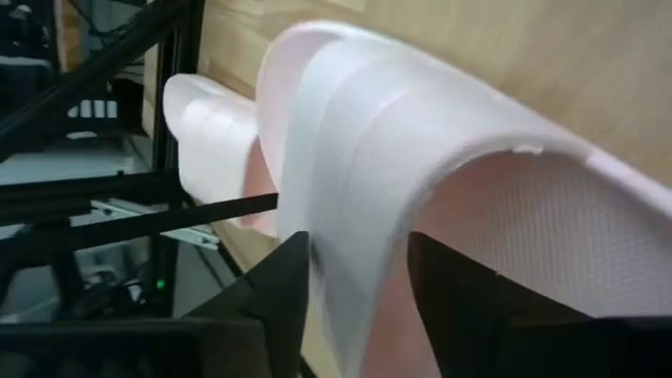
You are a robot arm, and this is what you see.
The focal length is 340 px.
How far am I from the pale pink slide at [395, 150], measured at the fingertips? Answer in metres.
0.034m.
